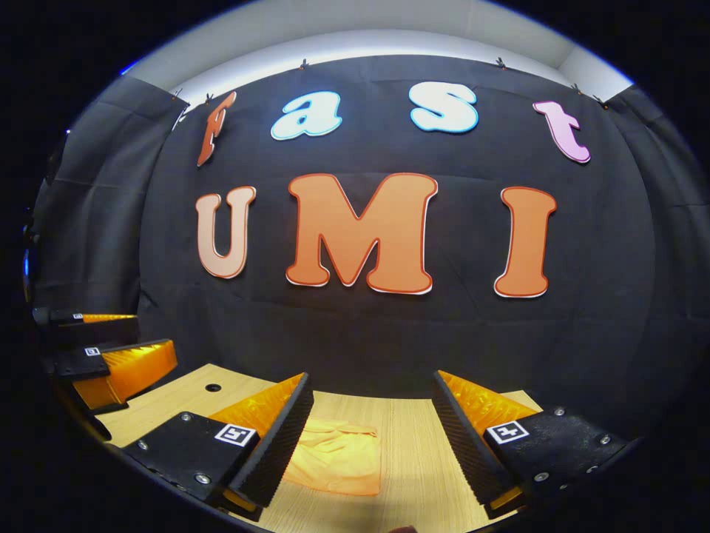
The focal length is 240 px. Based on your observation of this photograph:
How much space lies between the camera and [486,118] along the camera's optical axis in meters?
0.427

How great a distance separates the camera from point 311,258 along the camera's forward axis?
559 millimetres

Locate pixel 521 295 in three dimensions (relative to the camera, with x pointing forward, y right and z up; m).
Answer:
(0.460, 0.395, -0.075)

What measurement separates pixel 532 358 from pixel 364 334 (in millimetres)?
485

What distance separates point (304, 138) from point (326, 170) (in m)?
0.137

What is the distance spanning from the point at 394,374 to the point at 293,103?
0.923m

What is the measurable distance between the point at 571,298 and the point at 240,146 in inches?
41.63

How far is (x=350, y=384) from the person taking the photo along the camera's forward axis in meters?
0.603

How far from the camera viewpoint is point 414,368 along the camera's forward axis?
0.553 metres

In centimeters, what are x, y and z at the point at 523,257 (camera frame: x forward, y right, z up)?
(44.6, 38.4, 2.7)

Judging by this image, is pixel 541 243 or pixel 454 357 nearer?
pixel 541 243

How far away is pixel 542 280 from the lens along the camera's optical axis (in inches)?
17.41

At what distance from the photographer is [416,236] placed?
499 mm

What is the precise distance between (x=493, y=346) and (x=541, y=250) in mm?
295

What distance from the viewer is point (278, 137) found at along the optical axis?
550 millimetres

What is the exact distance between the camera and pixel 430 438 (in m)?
0.395

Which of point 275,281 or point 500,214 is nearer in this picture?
point 500,214

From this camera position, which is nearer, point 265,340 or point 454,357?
point 454,357

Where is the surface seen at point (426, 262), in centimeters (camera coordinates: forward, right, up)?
(50.3, 15.6, 1.1)

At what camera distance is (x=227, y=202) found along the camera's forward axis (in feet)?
1.959

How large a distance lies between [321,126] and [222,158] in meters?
0.332
